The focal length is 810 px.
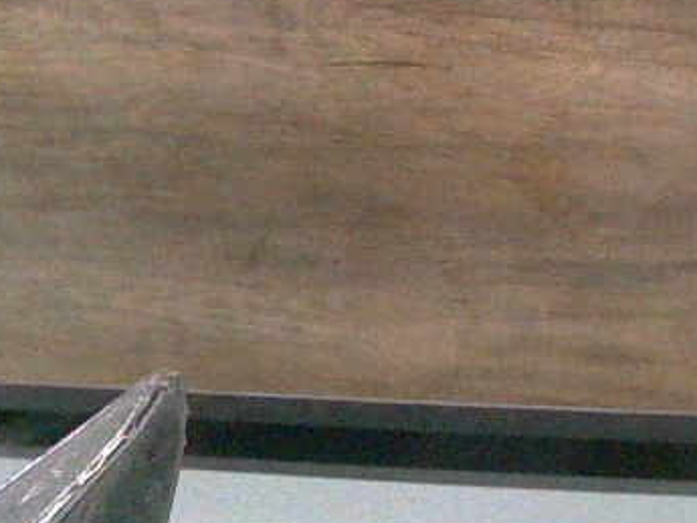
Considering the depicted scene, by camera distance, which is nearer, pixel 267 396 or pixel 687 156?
pixel 687 156

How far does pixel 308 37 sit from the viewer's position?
50.8 centimetres

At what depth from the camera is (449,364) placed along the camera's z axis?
2.115ft

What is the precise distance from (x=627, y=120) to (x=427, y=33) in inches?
5.50

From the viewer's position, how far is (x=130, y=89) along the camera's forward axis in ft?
1.813

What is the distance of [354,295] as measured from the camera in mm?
618

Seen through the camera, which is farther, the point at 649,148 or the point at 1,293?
the point at 1,293

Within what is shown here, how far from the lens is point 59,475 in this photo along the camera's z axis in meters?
0.083

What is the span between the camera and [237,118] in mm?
550

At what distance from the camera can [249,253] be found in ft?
2.008

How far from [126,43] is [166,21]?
3.3 centimetres

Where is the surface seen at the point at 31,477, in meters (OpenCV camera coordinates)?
(-0.030, 0.021, 0.084)

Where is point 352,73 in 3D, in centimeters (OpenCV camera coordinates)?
(0.3, -12.1, 51.6)

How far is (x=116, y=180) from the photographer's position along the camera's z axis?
0.596 meters

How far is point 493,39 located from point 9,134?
343 mm

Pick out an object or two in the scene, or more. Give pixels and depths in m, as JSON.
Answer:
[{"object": "wood panel", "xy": [461, 130], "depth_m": 0.522}]

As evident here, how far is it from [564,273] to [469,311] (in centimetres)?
7.9
